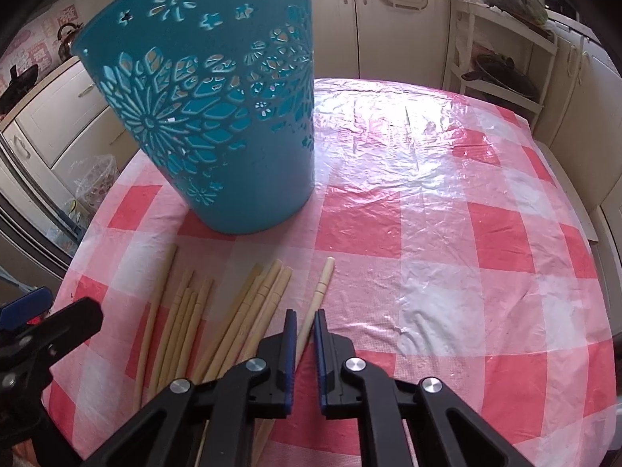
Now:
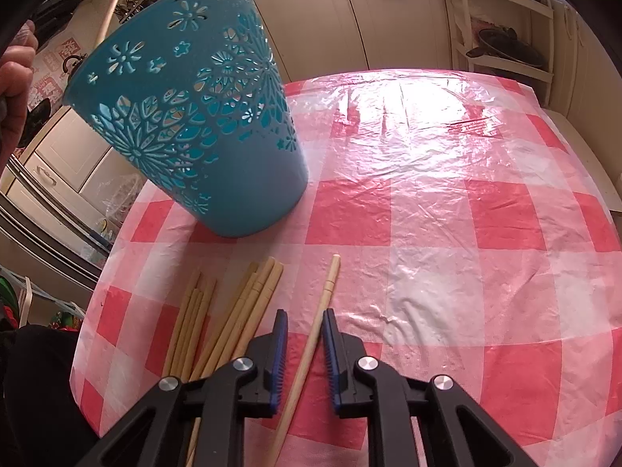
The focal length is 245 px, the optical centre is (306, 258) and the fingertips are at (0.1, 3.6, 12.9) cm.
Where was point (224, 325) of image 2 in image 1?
[226, 329]
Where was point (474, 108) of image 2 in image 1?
[476, 133]
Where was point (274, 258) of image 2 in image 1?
[281, 262]
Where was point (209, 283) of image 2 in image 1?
[205, 283]
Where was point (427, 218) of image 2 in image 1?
[434, 235]
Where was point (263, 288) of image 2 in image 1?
[269, 292]
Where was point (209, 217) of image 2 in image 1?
[209, 210]
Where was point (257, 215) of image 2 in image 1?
[265, 214]
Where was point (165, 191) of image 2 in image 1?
[167, 175]
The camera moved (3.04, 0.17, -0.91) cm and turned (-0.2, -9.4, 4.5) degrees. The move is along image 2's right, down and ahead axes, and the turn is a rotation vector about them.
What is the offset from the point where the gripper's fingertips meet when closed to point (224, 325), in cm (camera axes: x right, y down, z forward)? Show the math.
Same point in image 1: (226, 329)
Lens distortion: small
Without the rotation = (226, 329) rotated by (0.2, 9.4, -4.5) degrees = (274, 330)
Shift in x = 274 − 224 = 50 px
Pixels from centre = 274 − 306 = -32 px
Depth = (focal length × move right − pixels from centre × move ahead) ÷ shift = (245 × 3.04 − (-32) × (-0.91)) ÷ 50 = (744.8 − 29.12) ÷ 50 = 715.68 ÷ 50 = 14.3 cm
Right of the camera ≈ -5.1 cm
Down from the camera ≈ 4.2 cm
Offset = (right, down, depth) − fingertips = (-5.1, 4.2, 14.3) − (0.1, 3.6, 12.9) = (-5.2, 0.6, 1.4) cm
Is that point where the fingertips would close? no
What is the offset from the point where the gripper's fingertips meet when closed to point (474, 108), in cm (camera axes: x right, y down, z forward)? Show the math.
Same point in image 1: (476, 133)
Lens distortion: large, but it has little effect on this depth
Without the rotation = (476, 133) rotated by (0.2, 9.4, -4.5) degrees = (532, 98)
Shift in x = 532 − 474 = 58 px
Pixels from centre = 532 − 306 = 226 px
Depth = (focal length × move right − pixels from centre × move ahead) ÷ shift = (245 × 3.04 − 226 × (-0.91)) ÷ 58 = (744.8 − (-205.66)) ÷ 58 = 950.46 ÷ 58 = 16.4 cm
Right of the camera ≈ 16.7 cm
Down from the camera ≈ -14.8 cm
Offset = (right, down, depth) − fingertips = (16.7, -14.8, 16.4) − (0.1, 3.6, 12.9) = (16.6, -18.4, 3.5) cm
Is that point where the fingertips would close? no
